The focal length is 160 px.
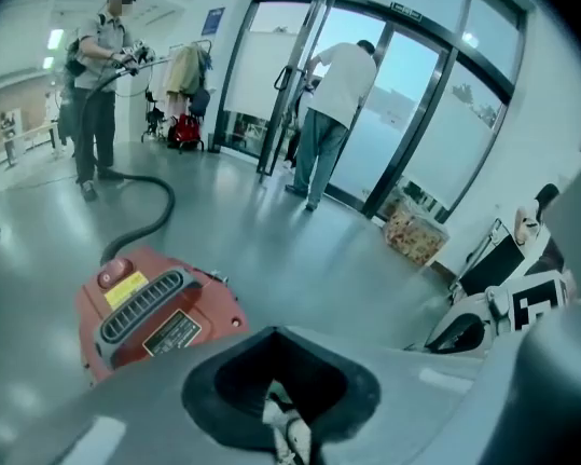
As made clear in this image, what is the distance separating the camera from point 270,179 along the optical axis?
185.0cm

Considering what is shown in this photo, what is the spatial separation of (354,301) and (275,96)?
231.6cm

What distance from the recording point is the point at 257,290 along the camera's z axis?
0.70 meters

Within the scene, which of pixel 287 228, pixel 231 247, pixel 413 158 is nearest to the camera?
pixel 231 247

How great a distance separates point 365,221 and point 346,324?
145.0 cm

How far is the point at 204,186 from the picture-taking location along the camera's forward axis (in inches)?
50.03

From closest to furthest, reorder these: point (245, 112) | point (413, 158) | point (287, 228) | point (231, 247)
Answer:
point (231, 247) < point (287, 228) < point (413, 158) < point (245, 112)

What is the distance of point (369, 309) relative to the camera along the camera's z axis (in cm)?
85.4

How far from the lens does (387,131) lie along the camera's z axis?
1.54 meters

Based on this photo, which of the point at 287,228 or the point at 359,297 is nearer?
the point at 359,297

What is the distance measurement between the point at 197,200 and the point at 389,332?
5.009 feet

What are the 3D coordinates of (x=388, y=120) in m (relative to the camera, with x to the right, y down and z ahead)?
(1.086, -1.229, 1.485)

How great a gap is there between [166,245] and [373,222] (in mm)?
2127

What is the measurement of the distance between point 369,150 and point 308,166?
2.683 ft

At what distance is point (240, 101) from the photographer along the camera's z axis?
185.4cm

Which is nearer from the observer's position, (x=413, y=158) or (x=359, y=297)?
(x=359, y=297)

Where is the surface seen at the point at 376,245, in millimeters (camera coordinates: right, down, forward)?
(849, 117, 1518)

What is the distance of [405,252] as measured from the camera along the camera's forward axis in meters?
1.60

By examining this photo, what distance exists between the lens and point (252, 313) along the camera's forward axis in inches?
23.97

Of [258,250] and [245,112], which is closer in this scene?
[258,250]

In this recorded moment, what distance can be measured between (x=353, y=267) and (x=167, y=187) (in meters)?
1.51

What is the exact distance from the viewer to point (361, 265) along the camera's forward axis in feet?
3.80

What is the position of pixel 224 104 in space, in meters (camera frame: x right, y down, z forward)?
(-0.885, -1.869, 1.903)
